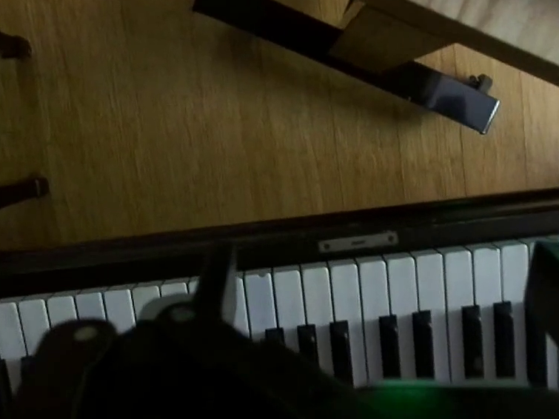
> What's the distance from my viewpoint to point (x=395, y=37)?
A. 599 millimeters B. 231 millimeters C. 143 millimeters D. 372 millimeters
A. 599 millimeters
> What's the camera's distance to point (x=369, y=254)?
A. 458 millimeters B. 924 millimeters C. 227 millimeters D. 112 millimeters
A. 458 millimeters
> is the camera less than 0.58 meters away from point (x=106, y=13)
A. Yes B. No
B. No
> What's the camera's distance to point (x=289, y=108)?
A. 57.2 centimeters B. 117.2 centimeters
B. 117.2 centimeters
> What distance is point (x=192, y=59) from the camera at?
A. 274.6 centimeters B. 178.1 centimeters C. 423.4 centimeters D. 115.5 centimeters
D. 115.5 centimeters
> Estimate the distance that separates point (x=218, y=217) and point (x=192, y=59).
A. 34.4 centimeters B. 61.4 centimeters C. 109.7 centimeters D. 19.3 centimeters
A. 34.4 centimeters
